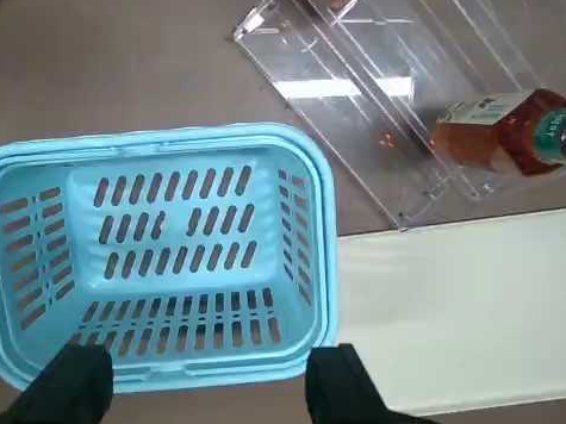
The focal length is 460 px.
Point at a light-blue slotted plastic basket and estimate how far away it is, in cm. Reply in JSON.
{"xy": [176, 250], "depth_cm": 58.0}
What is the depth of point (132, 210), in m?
0.569
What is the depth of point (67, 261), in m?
0.549
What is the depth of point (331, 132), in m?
0.558
